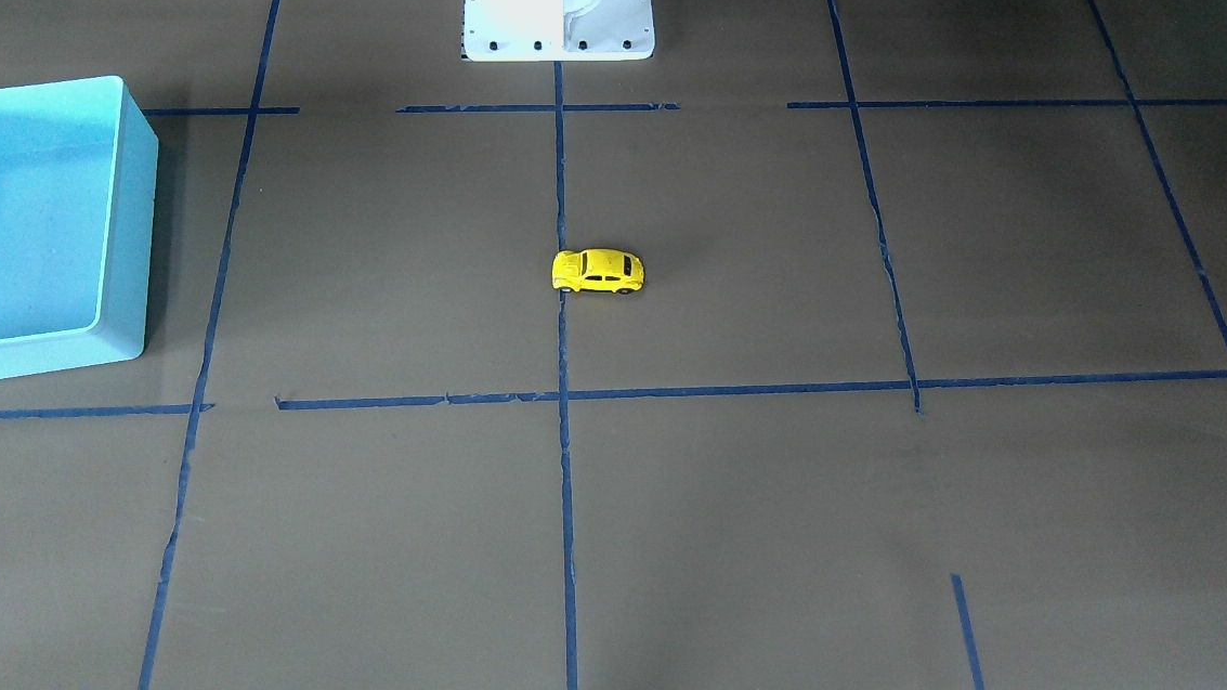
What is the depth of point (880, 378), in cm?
85.6
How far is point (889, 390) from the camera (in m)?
0.852
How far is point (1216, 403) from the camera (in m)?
0.866
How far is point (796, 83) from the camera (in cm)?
102.5
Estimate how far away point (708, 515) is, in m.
0.785
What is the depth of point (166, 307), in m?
0.852
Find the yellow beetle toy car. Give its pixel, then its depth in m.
(619, 271), 0.867 m
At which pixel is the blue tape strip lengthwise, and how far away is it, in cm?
(570, 633), 73.5 cm
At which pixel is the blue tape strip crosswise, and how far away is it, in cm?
(1173, 380), 87.6 cm
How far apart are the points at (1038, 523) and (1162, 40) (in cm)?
76.3
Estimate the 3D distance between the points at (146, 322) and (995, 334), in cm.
97.9
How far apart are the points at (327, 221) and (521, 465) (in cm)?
38.6
